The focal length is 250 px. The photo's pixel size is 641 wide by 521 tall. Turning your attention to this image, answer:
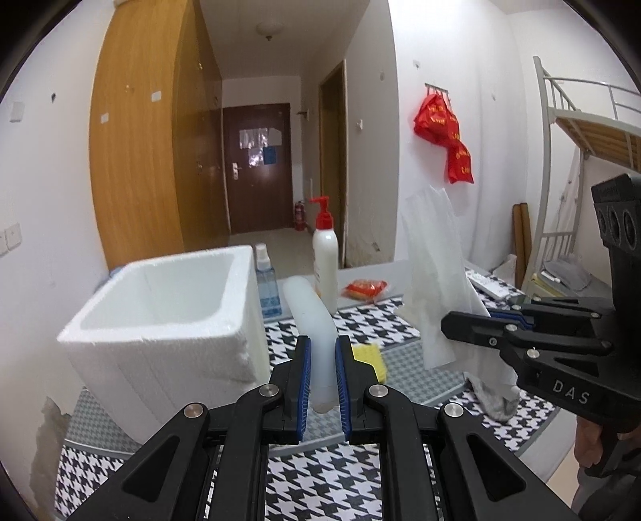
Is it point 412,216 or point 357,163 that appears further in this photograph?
point 357,163

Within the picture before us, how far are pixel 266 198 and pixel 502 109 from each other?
131.50 inches

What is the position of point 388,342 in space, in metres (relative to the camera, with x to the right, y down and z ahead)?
(0.101, 0.098, 0.360)

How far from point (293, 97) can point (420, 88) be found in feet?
8.96

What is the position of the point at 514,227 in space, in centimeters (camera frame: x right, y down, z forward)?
(176.8, -47.7, 172.9)

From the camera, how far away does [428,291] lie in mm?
152

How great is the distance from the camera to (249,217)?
12.010ft

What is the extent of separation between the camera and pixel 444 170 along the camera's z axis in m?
1.37

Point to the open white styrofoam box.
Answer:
(160, 321)

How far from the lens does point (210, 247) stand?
1.99 metres

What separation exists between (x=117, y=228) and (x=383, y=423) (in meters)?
1.62

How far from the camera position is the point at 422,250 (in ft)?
0.50

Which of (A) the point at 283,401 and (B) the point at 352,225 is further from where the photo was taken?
(B) the point at 352,225

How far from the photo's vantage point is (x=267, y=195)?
3.61 metres

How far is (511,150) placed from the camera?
143.8 cm

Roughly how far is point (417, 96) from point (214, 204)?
2.18 meters

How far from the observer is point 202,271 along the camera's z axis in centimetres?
27.1

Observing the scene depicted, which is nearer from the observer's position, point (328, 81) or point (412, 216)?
point (412, 216)
